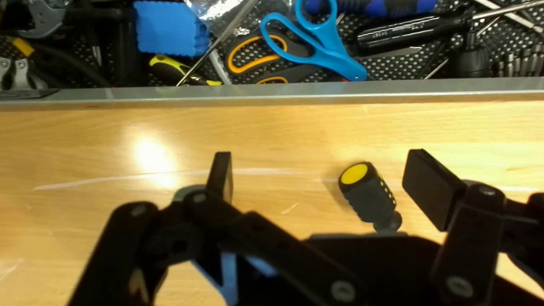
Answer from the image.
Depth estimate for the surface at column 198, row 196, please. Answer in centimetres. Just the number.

11.1

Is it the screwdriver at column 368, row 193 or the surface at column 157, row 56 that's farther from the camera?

surface at column 157, row 56

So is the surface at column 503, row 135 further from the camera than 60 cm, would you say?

no

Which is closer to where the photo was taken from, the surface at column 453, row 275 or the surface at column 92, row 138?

surface at column 453, row 275

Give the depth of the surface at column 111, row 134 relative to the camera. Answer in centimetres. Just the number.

27.9

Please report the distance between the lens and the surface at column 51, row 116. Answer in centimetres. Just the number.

27.5

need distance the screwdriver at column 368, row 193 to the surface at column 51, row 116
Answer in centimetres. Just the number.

28.5

